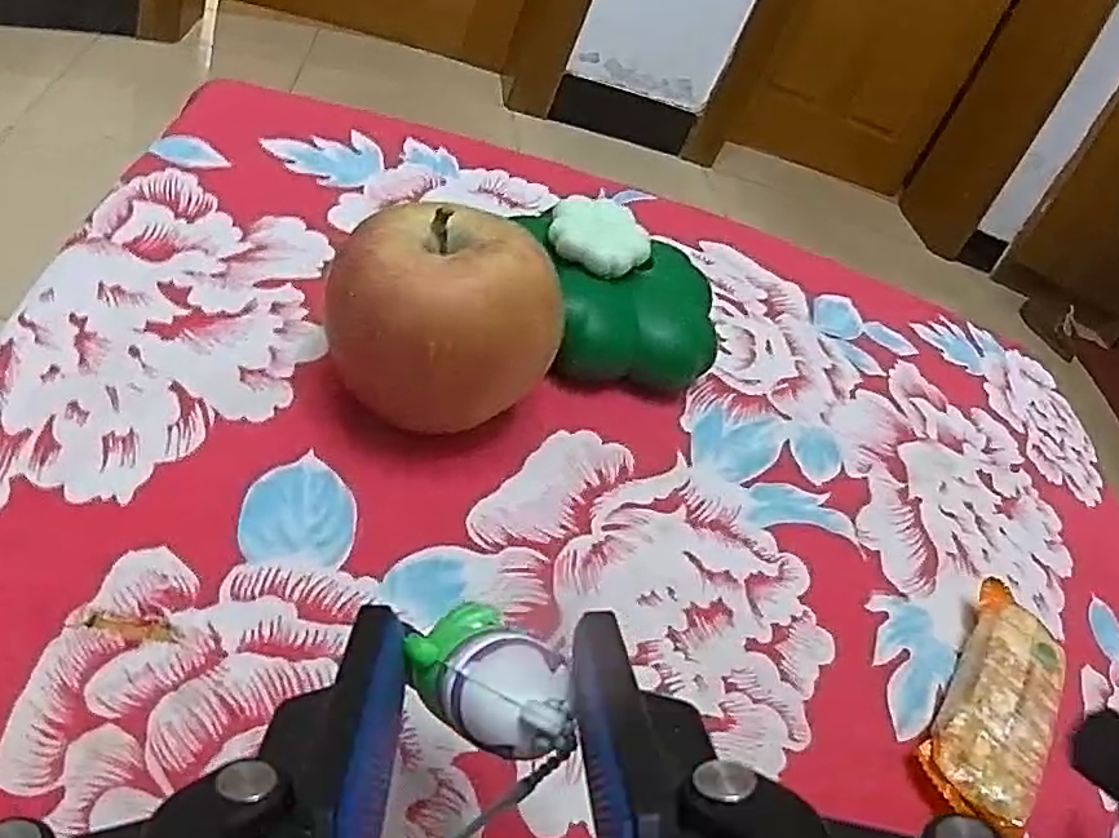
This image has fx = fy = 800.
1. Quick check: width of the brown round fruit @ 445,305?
6.6cm
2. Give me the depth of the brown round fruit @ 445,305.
20.2cm
